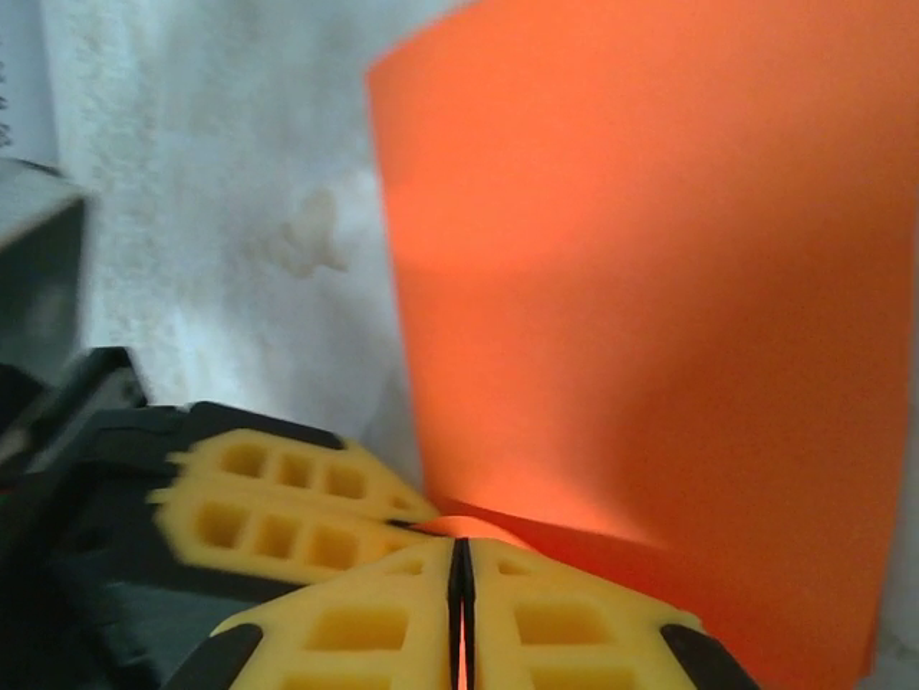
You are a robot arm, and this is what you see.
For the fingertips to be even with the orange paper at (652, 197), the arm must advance 0.022 m.
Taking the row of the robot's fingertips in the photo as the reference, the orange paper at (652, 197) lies above it.
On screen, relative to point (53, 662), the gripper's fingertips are higher.
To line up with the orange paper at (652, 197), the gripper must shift right.
